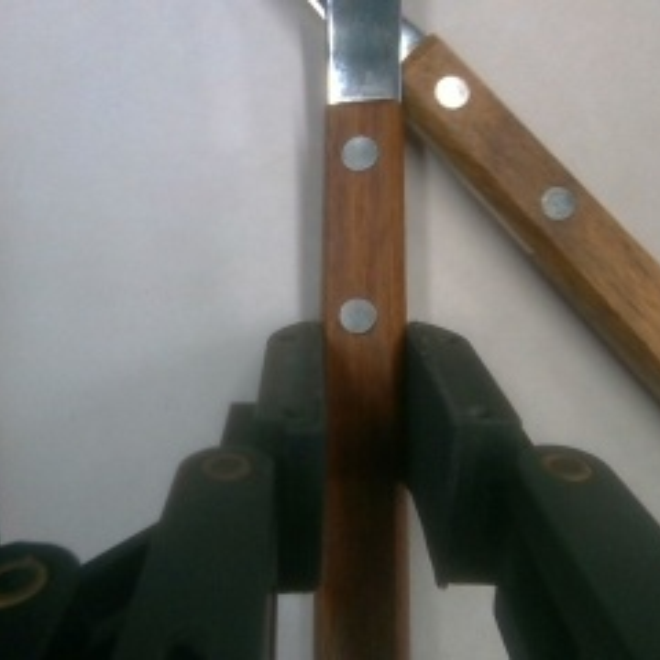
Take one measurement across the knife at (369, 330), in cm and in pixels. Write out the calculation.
Real span ≈ 1.1 cm
Edge pixels: (325, 330), (402, 330)
Span in pixels = 402 - 325 = 77 px
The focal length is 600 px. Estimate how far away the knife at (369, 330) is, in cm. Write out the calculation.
Distance from the camera = focal length × real span / span in pixels = 600 × 1.1 / 77 = 8.6 cm
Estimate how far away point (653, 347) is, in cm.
10.5
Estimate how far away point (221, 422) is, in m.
0.11
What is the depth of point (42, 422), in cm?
11.0
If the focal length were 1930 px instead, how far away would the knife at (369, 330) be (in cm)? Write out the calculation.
Distance from the camera = focal length × real span / span in pixels = 1930 × 1.1 / 77 = 27.6 cm
